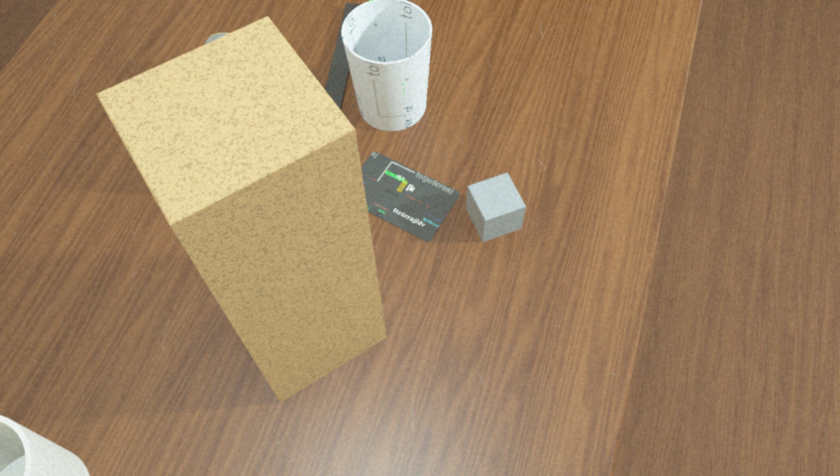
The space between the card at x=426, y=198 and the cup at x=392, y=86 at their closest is 2.4 cm.
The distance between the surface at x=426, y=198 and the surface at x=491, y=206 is 6.6 cm.
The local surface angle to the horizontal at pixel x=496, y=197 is 0°.
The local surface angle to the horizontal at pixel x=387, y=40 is 87°.
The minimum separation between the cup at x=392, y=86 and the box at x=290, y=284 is 12.3 cm.
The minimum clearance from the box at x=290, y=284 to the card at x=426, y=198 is 4.8 cm.
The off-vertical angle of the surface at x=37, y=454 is 0°.
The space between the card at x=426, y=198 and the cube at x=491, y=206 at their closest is 1.0 cm.
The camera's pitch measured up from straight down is 30°.
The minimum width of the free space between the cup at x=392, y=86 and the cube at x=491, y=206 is 9.4 cm.
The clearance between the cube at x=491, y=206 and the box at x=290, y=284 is 10.6 cm.
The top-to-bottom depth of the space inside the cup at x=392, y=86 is 8.1 cm.
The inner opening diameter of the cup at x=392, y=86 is 6.8 cm.
